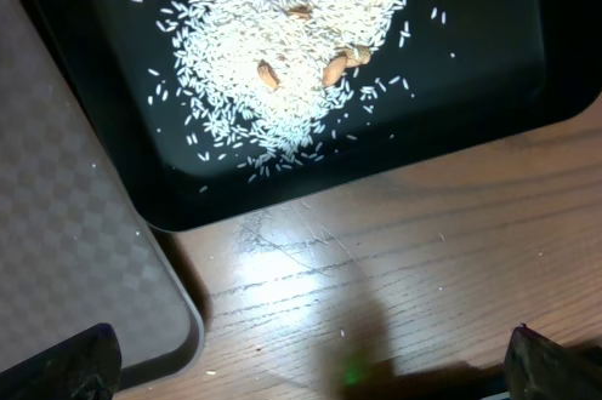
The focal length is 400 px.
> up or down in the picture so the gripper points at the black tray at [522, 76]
Up.
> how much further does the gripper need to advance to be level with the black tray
Approximately 18.5 cm.
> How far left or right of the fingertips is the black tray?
13.2 cm right.
